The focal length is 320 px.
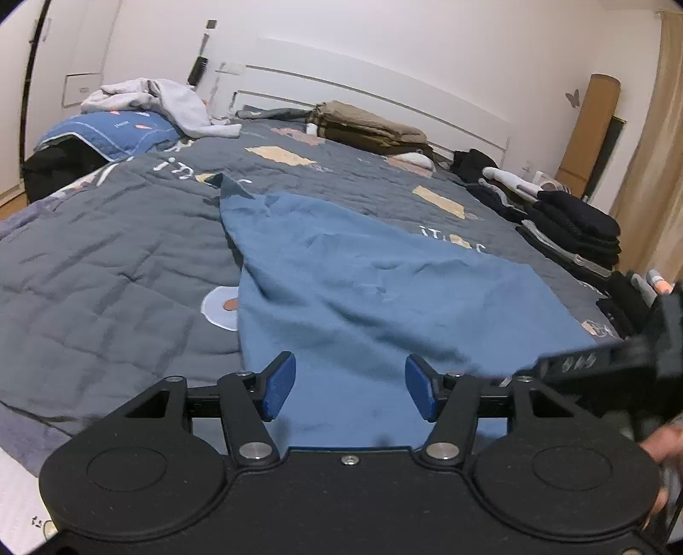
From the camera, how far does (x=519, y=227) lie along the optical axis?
1.066 m

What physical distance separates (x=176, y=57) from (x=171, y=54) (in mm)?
47

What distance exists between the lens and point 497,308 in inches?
17.10

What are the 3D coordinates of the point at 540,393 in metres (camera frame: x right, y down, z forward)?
(0.058, 0.034, 0.080)

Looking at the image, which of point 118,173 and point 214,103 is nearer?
point 118,173

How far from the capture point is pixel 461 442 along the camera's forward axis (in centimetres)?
6.1

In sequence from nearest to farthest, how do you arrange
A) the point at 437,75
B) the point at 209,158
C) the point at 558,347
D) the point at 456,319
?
the point at 456,319, the point at 558,347, the point at 209,158, the point at 437,75

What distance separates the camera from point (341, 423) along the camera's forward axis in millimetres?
201

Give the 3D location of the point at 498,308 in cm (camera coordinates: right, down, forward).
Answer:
(22.1, 4.0, 43.8)

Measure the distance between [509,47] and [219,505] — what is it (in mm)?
2379

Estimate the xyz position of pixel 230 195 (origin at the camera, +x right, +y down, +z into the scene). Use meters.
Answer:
(-0.174, -0.125, 0.431)

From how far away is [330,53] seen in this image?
1443 millimetres

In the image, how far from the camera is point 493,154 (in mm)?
1819

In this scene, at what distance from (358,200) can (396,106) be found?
128.5 centimetres

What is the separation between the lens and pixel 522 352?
1.171 feet

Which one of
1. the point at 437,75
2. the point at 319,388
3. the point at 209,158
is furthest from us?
the point at 437,75

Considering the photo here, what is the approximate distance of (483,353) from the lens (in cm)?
32.4

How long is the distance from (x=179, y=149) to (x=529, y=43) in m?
2.215

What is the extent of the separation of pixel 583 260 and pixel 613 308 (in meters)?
0.229

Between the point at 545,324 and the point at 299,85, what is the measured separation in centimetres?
168.8

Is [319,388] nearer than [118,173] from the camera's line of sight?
Yes

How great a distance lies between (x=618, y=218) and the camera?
1.389 meters

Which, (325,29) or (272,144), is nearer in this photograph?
(272,144)
